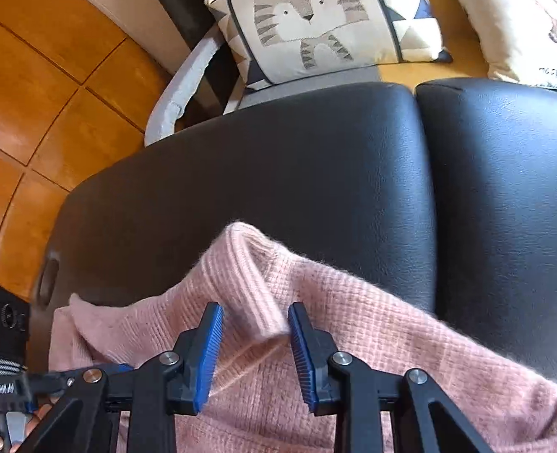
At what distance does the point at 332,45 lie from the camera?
1.423ft

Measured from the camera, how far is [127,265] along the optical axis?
0.785 feet

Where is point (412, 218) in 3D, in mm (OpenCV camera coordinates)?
(75, -5, 132)

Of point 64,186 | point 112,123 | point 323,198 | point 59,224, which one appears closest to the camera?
point 323,198

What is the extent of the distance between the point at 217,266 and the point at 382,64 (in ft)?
1.831

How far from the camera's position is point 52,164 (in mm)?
577

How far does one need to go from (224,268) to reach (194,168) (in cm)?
15.8

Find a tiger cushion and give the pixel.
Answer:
[302,14]

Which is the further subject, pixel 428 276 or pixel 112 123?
pixel 112 123

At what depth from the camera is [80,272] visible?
1.007 ft

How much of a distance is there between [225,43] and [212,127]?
1.602ft

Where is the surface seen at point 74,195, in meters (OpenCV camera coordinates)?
(-0.523, -0.090, 0.516)

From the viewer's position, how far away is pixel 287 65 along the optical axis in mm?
502

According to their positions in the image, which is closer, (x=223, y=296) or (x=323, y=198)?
(x=223, y=296)

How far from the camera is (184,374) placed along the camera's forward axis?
0.068m

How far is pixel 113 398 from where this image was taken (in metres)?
0.054

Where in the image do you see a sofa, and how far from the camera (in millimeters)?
(294,85), 539 millimeters

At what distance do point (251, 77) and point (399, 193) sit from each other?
0.556m

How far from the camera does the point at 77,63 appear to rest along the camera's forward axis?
59.1 cm

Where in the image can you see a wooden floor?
[9,85]
